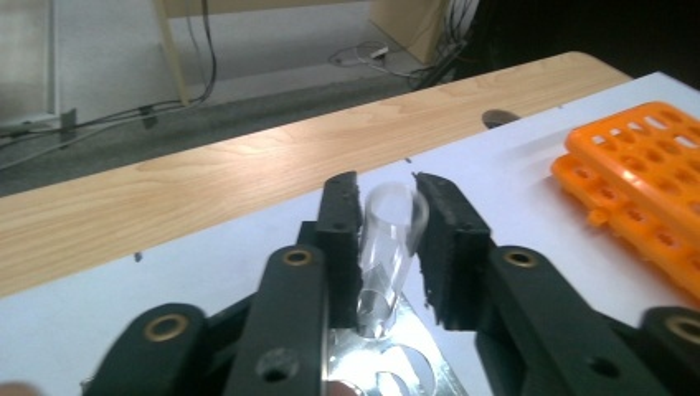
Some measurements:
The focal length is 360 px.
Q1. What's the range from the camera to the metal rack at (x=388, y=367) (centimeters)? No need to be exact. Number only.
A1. 10

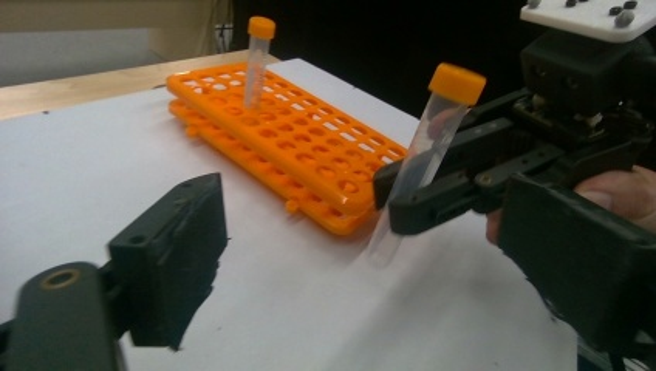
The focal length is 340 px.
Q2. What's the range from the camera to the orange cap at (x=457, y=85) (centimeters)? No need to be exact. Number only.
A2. 13

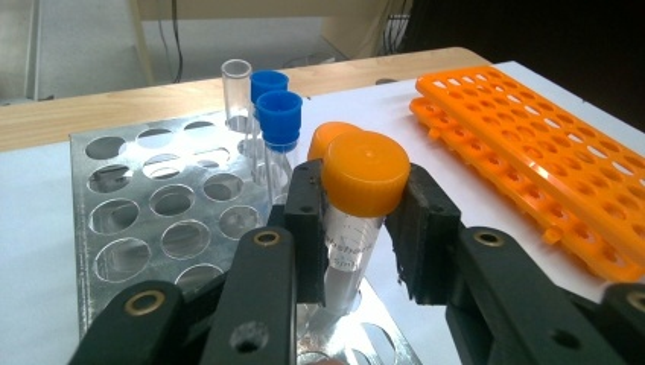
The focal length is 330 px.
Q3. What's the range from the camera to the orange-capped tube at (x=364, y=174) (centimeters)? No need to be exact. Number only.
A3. 8

